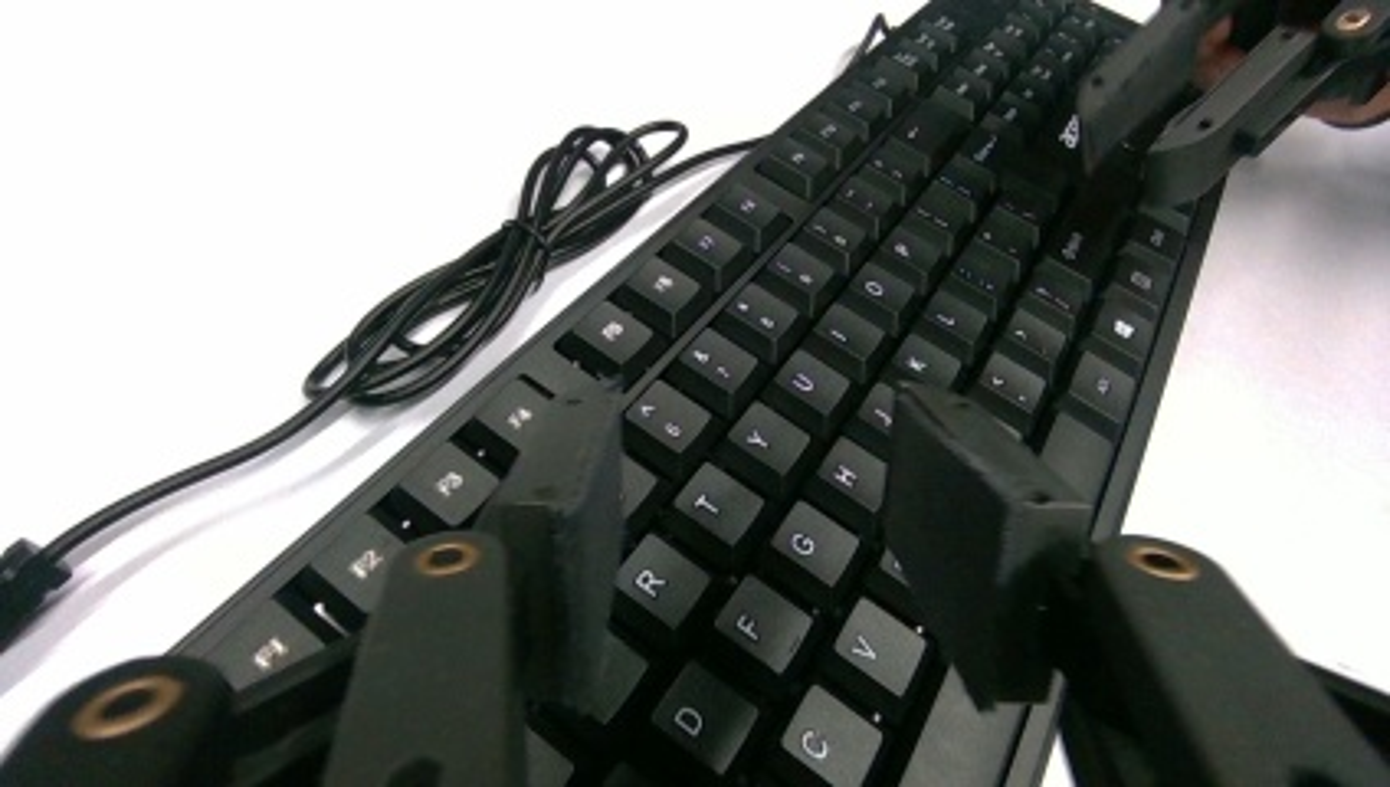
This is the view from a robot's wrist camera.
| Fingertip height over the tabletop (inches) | 1.9 |
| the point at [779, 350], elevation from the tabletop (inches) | 0.7 |
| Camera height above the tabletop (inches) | 5.6 |
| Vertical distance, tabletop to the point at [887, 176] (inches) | 0.8 |
